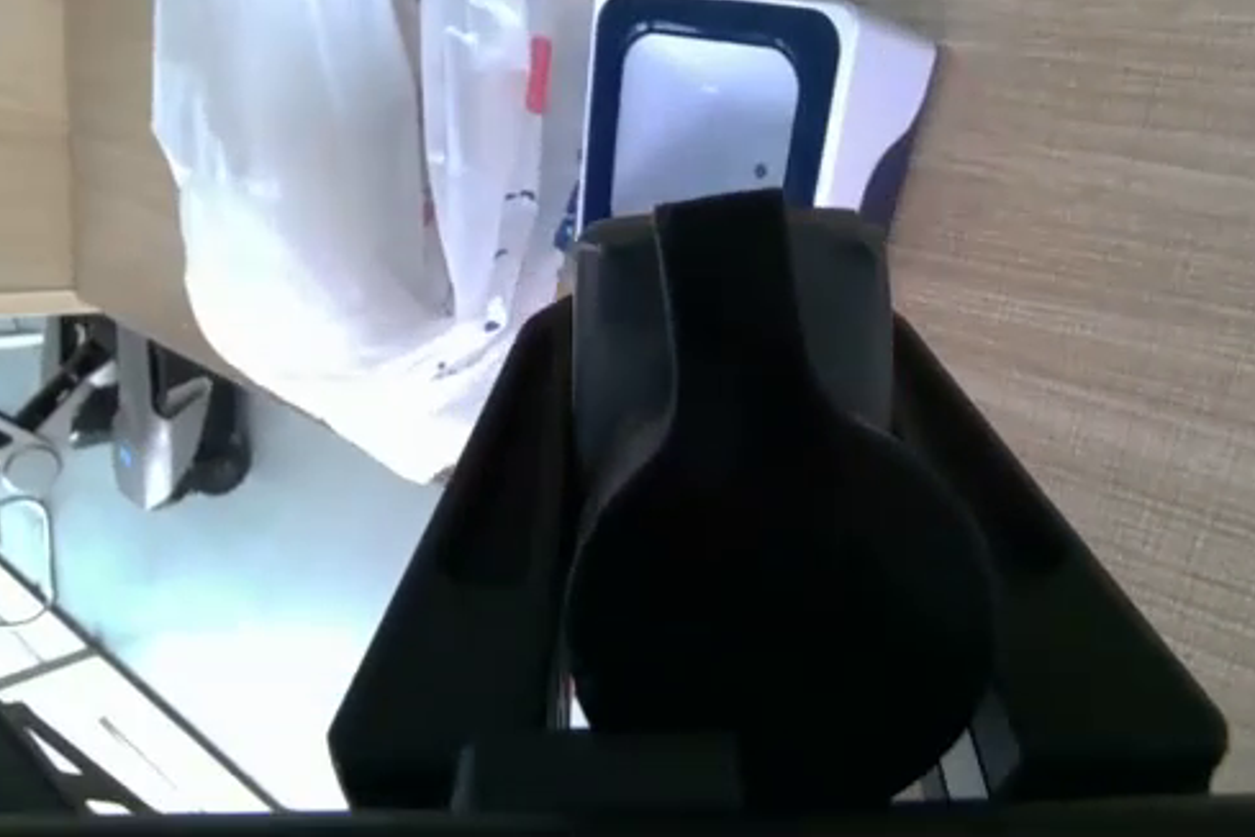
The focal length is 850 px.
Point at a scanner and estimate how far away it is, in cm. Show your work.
Location: (714, 101)
Edge pixels: (588, 103), (918, 122)
Size in pixels = √((918 - 588)² + (122 - 103)²) = 331 px
Physical size ≈ 10.6 cm
Distance from the camera = focal length × physical size / size in pixels = 850 × 10.6 / 331 = 27.2 cm
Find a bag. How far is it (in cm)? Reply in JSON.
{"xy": [319, 170], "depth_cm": 42.0}
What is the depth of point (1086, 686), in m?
0.070
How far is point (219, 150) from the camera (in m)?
0.409
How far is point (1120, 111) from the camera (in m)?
0.244
